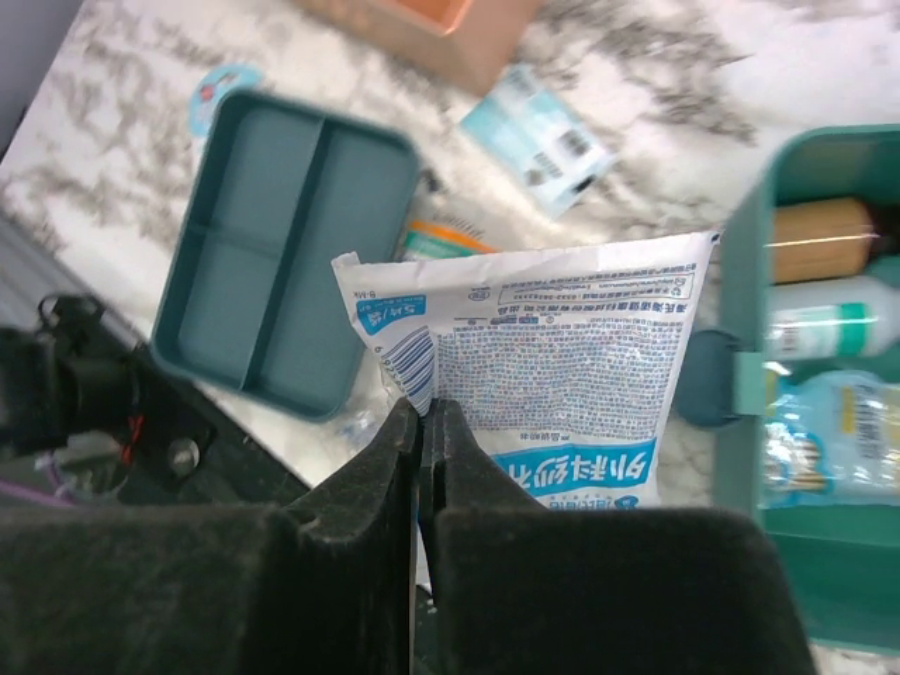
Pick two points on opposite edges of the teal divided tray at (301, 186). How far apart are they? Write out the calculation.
Actual span ≈ 21.2 cm
Opposite edges: (242, 392), (327, 113)
Apparent span = √((327 - 242)² + (392 - 113)²) = 292 px
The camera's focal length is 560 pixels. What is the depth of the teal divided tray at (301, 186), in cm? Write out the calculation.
Depth = focal length × actual span / apparent span = 560 × 21.2 / 292 = 40.7 cm
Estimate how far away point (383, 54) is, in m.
0.41
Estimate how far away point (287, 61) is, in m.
0.44
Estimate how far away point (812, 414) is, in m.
0.31
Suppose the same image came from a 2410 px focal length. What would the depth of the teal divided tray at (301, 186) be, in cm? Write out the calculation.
Depth = focal length × actual span / apparent span = 2410 × 21.2 / 292 = 175.0 cm
